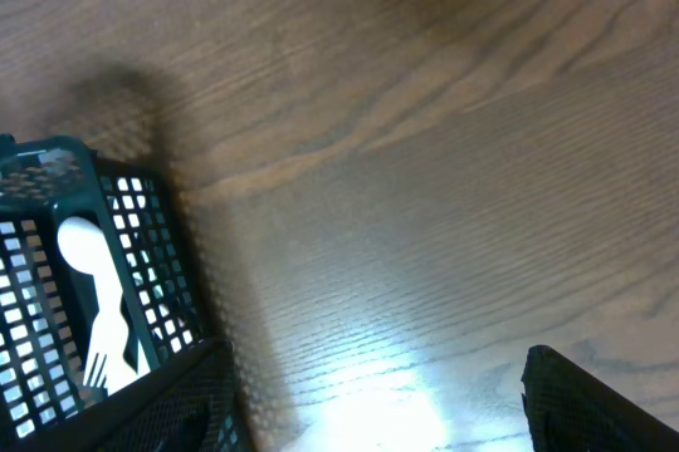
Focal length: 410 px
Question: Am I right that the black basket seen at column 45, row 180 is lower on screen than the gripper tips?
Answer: no

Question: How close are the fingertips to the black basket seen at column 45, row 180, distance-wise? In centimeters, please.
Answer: 29.2

